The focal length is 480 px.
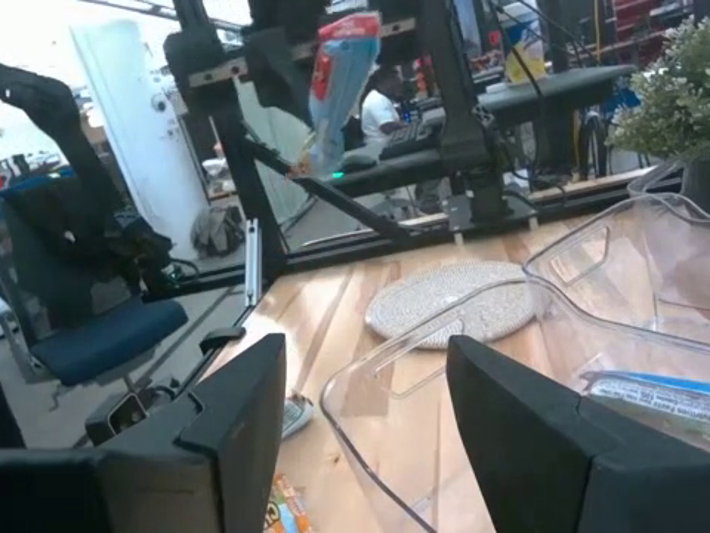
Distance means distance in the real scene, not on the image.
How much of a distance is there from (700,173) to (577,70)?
92.4cm

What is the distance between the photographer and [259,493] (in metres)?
0.081

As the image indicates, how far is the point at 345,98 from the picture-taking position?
312mm

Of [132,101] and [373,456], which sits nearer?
[373,456]

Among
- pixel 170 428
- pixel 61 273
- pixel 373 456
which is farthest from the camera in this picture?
pixel 61 273

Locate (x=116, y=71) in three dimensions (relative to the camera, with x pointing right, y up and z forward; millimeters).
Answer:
(-1943, 1580, 3768)

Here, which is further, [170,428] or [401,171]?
[401,171]

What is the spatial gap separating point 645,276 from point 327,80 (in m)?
0.341

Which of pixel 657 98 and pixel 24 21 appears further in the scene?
pixel 24 21

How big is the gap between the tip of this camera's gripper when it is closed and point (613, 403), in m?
0.288

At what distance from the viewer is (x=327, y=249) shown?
843mm

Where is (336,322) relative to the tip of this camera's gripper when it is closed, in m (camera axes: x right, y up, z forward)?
(-0.027, -0.049, 0.486)

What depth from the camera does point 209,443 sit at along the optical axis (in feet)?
0.193

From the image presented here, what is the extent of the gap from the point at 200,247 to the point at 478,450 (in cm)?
453.7

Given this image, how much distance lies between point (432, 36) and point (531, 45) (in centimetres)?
89.4

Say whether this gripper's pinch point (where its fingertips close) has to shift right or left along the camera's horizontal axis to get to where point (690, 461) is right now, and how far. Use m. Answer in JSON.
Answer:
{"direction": "right", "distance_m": 0.033}

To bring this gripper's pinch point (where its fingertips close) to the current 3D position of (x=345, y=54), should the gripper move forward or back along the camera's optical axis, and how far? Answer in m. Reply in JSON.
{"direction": "forward", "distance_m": 0.206}

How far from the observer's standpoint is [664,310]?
440 millimetres

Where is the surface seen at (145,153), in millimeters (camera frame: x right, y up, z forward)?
(-1782, 961, 3970)

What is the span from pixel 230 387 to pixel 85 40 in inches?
174.70

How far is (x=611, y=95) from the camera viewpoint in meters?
1.101

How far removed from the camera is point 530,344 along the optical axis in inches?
17.47

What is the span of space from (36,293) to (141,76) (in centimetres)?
284.1

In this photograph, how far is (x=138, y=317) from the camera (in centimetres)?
179.8

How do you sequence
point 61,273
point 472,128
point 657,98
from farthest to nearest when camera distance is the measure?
point 61,273
point 472,128
point 657,98

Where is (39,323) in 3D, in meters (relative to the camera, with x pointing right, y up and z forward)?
(-1.221, -0.220, 1.765)

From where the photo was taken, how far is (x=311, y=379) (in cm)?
48.2
